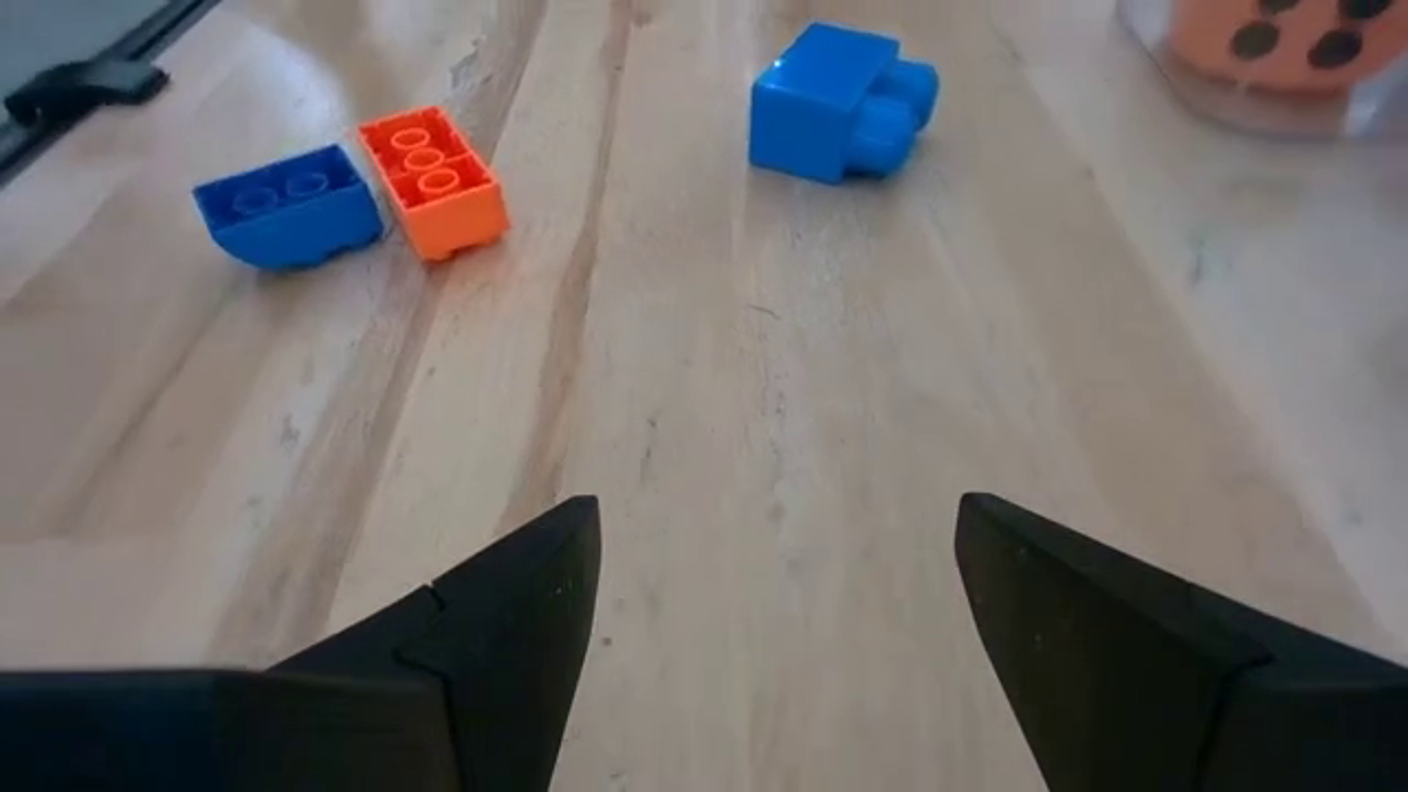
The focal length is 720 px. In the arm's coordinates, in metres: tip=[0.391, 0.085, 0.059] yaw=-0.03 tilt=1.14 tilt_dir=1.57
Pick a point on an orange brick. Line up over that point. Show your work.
Orange brick: at (436, 177)
Going straight down, the gripper lands at: (770, 682)
Gap right in the image ≈ -0.104 m
Gap up in the image ≈ 0.159 m
Image right, in the arm's axes = (cos(yaw), sin(yaw)) = (cos(-0.03), sin(-0.03)) = (1.000, -0.030)
Image up, in the arm's axes = (-sin(yaw), cos(yaw)) = (0.030, 1.000)
Move = gap right × image right + gap up × image up = -0.104 × (1.000, -0.030) + 0.159 × (0.030, 1.000) = (-0.099, 0.162) m
Goal = tip + move = (0.391, 0.085) + (-0.099, 0.162) = (0.292, 0.247) m
Distance to move = √((-0.099)² + 0.162²) = 0.190 m
Lined up before moving (within 0.02 m)? 0.190 ≥ 0.02, so no
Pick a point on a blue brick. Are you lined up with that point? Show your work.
Blue brick: at (843, 97)
Going straight down, the gripper lands at: (770, 682)
Gap right in the image ≈ 0.036 m
Gap up in the image ≈ 0.190 m
Image right, in the arm's axes = (cos(yaw), sin(yaw)) = (cos(-0.03), sin(-0.03)) = (1.000, -0.030)
Image up, in the arm's axes = (-sin(yaw), cos(yaw)) = (0.030, 1.000)
Move = gap right × image right + gap up × image up = 0.036 × (1.000, -0.030) + 0.190 × (0.030, 1.000) = (0.042, 0.189) m
Goal = tip + move = (0.391, 0.085) + (0.042, 0.189) = (0.433, 0.274) m
Distance to move = √(0.042² + 0.189²) = 0.194 m
Lined up (within 0.02 m)? 0.194 ≥ 0.02, so no
